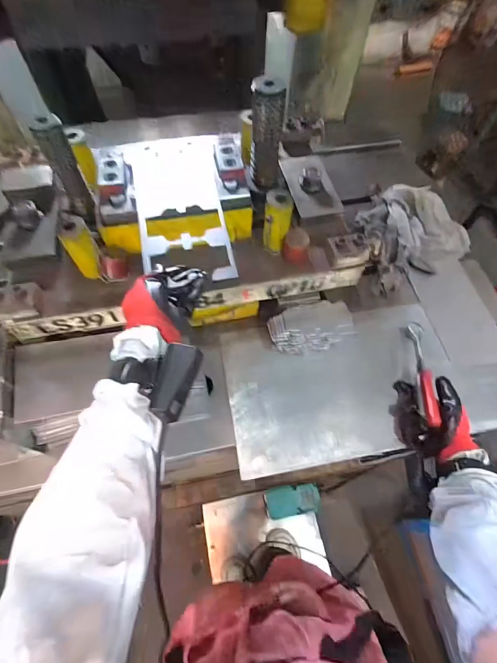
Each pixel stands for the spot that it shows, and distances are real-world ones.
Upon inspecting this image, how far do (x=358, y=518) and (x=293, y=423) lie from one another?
3.242 ft

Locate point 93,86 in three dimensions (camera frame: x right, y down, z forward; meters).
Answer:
(-0.827, -1.306, 1.846)

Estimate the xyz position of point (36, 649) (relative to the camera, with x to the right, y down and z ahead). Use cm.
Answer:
(-11.8, 17.6, 19.2)

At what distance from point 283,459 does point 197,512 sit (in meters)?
0.845

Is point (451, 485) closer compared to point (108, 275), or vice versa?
point (451, 485)

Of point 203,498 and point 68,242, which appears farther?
point 203,498

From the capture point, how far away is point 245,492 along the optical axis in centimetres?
123.6

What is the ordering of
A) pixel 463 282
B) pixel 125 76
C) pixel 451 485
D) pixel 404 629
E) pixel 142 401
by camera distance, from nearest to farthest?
1. pixel 142 401
2. pixel 451 485
3. pixel 463 282
4. pixel 404 629
5. pixel 125 76

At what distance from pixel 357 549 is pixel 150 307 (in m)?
1.363

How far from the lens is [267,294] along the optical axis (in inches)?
23.11

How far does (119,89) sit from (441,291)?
204.7 cm

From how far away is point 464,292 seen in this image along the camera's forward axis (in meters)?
0.714

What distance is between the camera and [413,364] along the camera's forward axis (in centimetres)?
63.3

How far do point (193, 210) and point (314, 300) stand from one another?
0.819ft

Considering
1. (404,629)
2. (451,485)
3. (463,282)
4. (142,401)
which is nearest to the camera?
(142,401)

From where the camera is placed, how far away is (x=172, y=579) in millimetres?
1156

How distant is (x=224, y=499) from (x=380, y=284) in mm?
950

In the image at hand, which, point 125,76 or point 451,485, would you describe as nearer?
point 451,485

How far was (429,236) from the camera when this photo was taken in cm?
74.1

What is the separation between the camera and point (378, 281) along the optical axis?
71.5 cm

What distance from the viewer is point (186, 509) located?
1.227 m

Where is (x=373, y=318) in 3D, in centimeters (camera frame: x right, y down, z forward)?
(24.5, -2.5, 68.2)

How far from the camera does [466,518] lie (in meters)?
0.396
